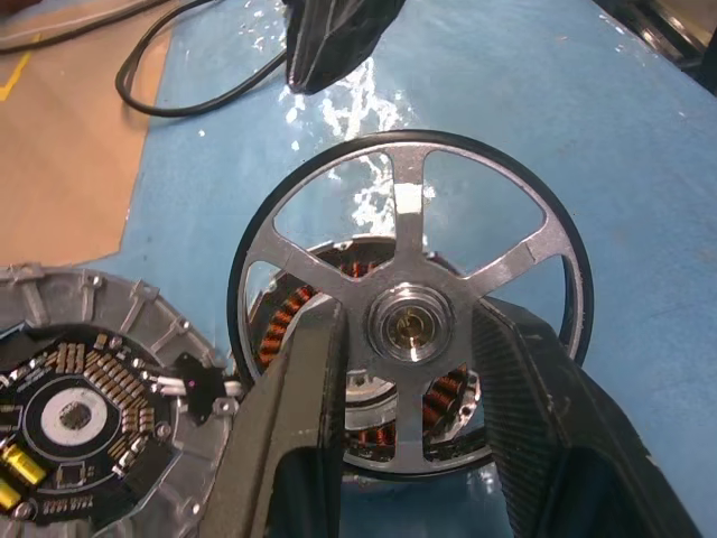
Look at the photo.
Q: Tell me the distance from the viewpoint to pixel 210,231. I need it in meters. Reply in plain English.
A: Seen from the camera, pixel 210,231 lies at a depth of 0.250 m.
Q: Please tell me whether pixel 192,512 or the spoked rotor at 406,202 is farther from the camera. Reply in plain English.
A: Comparing pixel 192,512 with the spoked rotor at 406,202, the object at greater depth is pixel 192,512.
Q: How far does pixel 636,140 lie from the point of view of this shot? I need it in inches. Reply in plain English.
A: The estimated depth of pixel 636,140 from the camera is 8.8 in.
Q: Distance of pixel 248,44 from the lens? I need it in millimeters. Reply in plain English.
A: In camera coordinates, pixel 248,44 has a depth of 388 mm.
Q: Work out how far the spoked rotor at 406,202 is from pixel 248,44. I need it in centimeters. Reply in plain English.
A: In the real scene, the spoked rotor at 406,202 and pixel 248,44 are separated by 36.1 cm, point to point.
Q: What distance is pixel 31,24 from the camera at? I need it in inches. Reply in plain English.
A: Pixel 31,24 is at a depth of 20.3 in.
